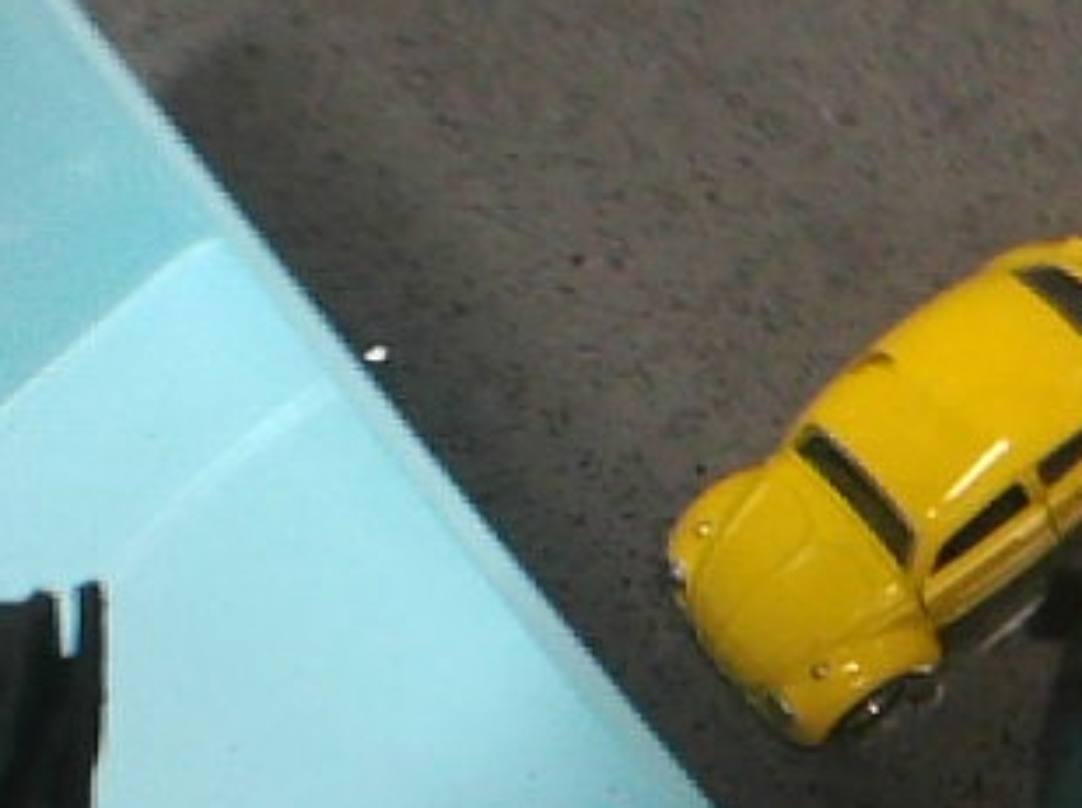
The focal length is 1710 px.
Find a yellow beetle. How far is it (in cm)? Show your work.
Location: (978, 445)
Endpoints: (851, 365), (1040, 581)
Apparent size = sqrt((1040 - 851)**2 + (581 - 365)**2) = 287 px
Actual size ~ 5.0 cm
Depth = focal length * actual size / apparent size = 1710 * 5.0 / 287 = 29.8 cm
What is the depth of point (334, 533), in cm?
35.3
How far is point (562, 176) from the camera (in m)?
0.38
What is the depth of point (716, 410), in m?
0.34
